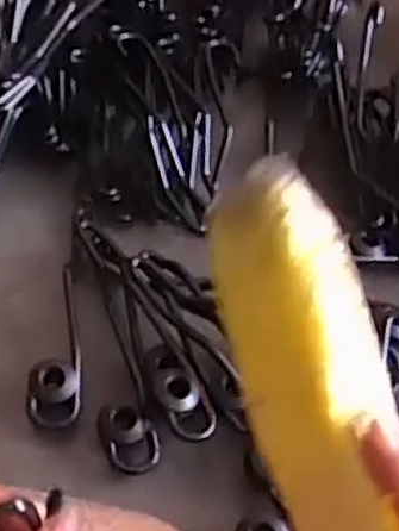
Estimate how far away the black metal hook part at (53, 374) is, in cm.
57.4
